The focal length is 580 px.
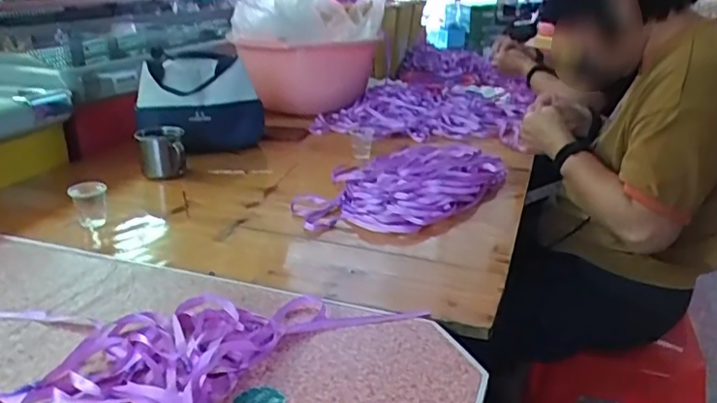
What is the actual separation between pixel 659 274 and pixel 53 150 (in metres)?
1.10

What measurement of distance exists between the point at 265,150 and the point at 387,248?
0.56 metres

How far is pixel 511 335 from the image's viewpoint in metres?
0.94

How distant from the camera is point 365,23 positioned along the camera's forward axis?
1.74 metres

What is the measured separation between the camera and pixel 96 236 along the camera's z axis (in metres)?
0.84

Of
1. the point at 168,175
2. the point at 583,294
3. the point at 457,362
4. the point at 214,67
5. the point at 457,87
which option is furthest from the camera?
the point at 457,87

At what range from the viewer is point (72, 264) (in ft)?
2.36

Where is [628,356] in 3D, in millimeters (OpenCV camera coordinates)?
(458, 264, 976)

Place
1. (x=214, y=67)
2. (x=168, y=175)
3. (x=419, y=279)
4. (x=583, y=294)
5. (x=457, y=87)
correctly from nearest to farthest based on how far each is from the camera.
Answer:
(x=419, y=279)
(x=583, y=294)
(x=168, y=175)
(x=214, y=67)
(x=457, y=87)

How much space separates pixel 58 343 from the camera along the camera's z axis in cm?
57.4

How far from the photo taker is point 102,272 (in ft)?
2.31

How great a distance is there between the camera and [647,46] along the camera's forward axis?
76.6 cm

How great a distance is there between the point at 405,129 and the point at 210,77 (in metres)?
0.43

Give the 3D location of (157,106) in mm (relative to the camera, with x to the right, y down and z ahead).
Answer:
(-394, -187, 1129)

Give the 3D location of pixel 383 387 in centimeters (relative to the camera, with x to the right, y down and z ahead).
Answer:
(2.2, 16.7, 51.7)

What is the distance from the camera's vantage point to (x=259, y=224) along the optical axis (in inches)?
33.43

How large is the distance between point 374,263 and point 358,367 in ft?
0.66

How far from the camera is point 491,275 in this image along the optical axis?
69.5 centimetres

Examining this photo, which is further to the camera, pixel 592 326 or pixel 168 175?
pixel 168 175

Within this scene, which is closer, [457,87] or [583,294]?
[583,294]

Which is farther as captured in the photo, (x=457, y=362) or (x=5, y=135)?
(x=5, y=135)

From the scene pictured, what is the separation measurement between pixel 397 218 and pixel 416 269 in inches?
4.69

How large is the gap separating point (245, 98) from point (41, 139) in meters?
0.39
